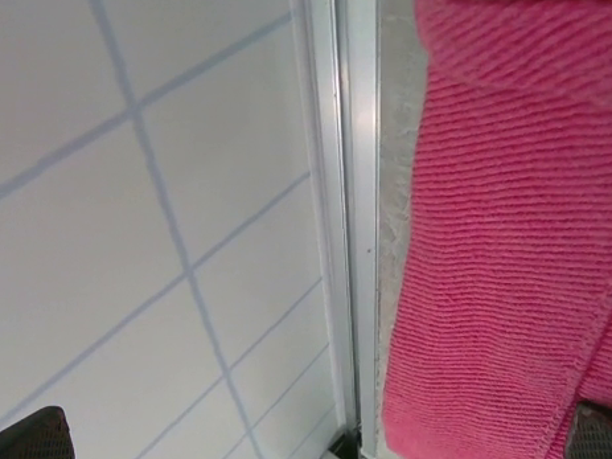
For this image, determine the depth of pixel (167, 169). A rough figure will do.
approximately 163 millimetres
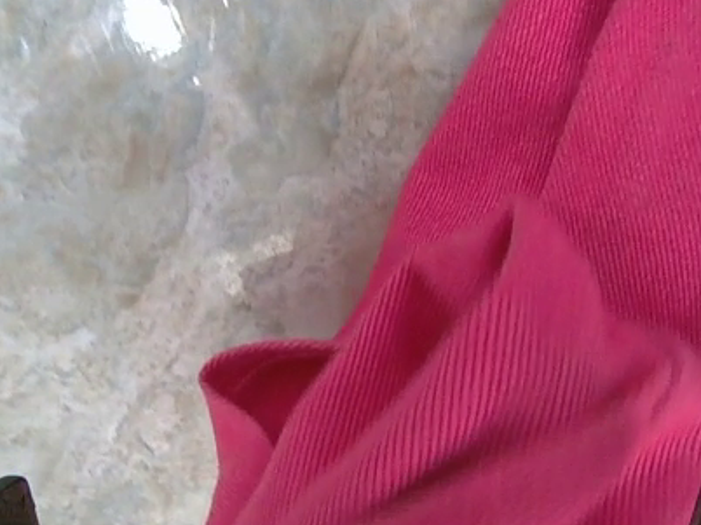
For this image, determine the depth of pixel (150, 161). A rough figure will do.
approximately 192 millimetres
